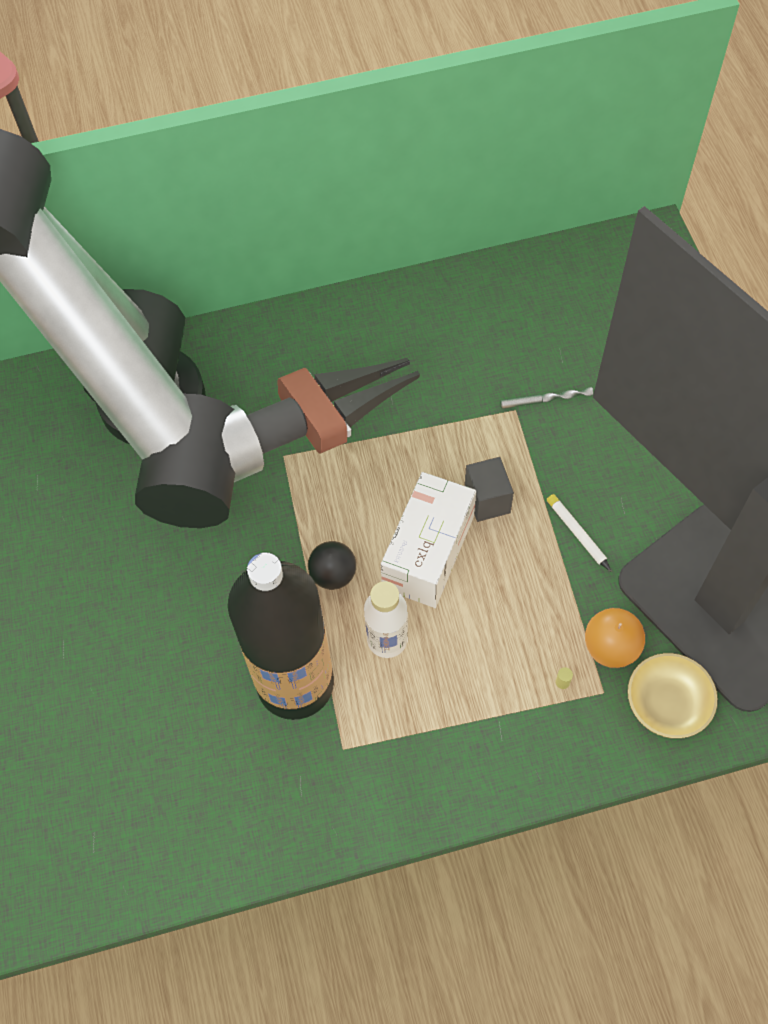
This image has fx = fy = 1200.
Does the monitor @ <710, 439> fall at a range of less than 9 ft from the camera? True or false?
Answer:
True.
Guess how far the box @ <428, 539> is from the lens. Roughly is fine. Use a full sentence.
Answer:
From the viewpoint of this photo, the box @ <428, 539> is 4 ft away.
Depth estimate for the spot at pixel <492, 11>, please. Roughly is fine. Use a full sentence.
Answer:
The spot at pixel <492, 11> appears at a camera distance of 9 ft.
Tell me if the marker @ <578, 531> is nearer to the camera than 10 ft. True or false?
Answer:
True.
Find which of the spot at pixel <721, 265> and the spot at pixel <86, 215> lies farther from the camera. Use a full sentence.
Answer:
Between the spot at pixel <86, 215> and the spot at pixel <721, 265>, the one that lies farther from the camera is the spot at pixel <721, 265>.
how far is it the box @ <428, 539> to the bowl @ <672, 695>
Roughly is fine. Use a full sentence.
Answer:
From the box @ <428, 539> to the bowl @ <672, 695> it is 1 ft.
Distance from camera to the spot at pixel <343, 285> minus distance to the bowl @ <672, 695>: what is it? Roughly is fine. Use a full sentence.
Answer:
How much farther the spot at pixel <343, 285> is than the bowl @ <672, 695> from the camera: 1 ft.
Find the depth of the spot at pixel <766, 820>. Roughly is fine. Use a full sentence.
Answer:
The depth at the spot at pixel <766, 820> is 7 ft.
